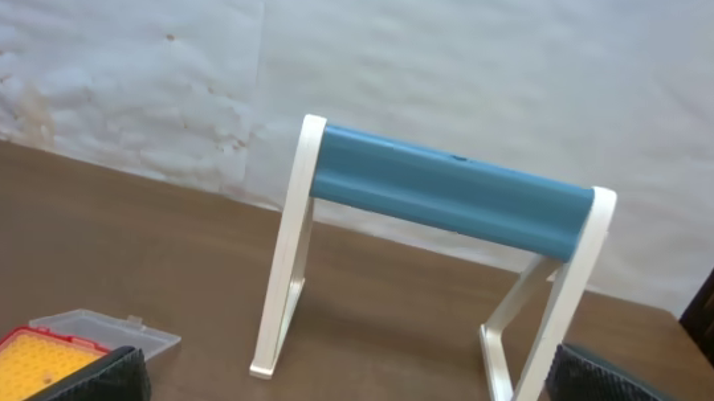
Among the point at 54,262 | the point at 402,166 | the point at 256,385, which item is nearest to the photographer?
the point at 402,166

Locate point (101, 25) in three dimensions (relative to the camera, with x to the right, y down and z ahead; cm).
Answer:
(-39.5, -27.0, 66.9)

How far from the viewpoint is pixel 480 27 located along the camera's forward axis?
61.9cm

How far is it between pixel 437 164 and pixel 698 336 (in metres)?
0.740

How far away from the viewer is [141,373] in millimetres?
93

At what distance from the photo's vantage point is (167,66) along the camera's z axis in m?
0.684

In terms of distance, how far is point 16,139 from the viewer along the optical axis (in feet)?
2.523

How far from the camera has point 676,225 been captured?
71.5cm

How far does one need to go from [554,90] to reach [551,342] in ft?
1.252

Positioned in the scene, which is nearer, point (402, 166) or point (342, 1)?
point (402, 166)

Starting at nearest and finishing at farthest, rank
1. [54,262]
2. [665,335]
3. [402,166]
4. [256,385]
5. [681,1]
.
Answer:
[402,166], [256,385], [54,262], [681,1], [665,335]

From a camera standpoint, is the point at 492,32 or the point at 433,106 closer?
the point at 492,32

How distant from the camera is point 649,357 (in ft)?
2.133

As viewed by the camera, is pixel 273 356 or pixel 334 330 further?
pixel 334 330

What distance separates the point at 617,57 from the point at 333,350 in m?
0.560

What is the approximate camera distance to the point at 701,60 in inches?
24.12

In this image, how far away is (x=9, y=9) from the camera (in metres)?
0.672

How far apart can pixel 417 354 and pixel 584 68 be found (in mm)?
465

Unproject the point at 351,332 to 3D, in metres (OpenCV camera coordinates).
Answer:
(-0.007, 0.174, 0.562)

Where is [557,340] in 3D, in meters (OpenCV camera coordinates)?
(0.201, 0.142, 0.433)

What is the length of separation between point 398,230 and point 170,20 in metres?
0.492

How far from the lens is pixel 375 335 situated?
567 mm

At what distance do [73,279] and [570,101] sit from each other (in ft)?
2.377
